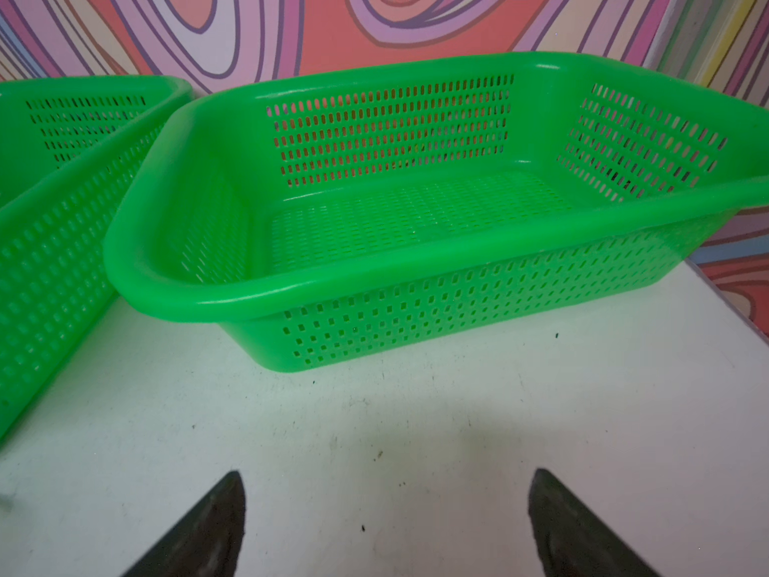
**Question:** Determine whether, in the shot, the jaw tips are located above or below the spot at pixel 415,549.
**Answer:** In the shot, the jaw tips are above the spot at pixel 415,549.

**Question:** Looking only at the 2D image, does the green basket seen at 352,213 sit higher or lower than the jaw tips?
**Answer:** In the 2D image, the green basket seen at 352,213 appears higher than the jaw tips.

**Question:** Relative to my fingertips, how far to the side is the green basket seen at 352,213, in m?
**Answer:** Roughly 0.035 metres to the left.

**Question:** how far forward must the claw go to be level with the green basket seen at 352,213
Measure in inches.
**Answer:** Roughly 10.7 inches.

